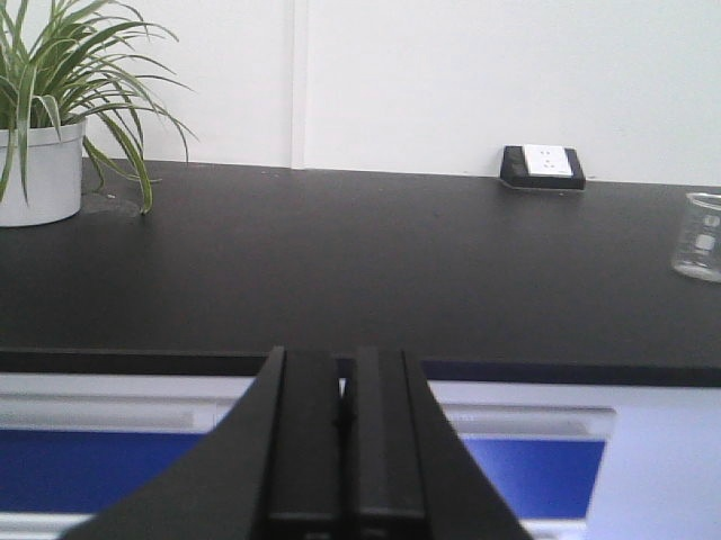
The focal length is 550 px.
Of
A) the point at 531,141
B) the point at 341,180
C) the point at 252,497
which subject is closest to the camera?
the point at 252,497

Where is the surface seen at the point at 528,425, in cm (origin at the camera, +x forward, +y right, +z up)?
(55.3, 17.8, -17.6)

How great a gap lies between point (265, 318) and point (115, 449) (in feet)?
0.64

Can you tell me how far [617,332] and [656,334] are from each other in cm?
3.6

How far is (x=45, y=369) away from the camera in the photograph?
476 mm

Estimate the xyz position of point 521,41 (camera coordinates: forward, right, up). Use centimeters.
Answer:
(108.7, 33.6, 40.1)

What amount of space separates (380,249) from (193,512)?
0.66 m

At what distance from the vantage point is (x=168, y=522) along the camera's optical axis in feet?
0.21

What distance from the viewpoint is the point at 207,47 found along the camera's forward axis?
106.9 centimetres

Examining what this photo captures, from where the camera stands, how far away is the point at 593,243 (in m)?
0.79

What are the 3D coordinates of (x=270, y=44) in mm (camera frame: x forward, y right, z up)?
(1071, -147, 390)

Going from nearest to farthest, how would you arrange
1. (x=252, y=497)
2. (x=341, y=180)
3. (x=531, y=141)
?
(x=252, y=497), (x=341, y=180), (x=531, y=141)

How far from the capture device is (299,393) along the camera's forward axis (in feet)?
0.34

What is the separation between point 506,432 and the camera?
55.5cm

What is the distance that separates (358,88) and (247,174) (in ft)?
0.92

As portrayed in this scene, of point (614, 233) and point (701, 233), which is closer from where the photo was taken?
point (701, 233)

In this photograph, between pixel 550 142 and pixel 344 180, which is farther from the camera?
pixel 550 142

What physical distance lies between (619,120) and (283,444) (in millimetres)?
1235

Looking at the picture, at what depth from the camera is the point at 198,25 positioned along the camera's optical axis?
1054 mm

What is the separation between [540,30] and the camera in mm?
1082

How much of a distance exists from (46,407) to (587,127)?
1.07 meters

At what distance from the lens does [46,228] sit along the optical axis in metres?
0.72

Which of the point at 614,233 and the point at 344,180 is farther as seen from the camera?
the point at 344,180
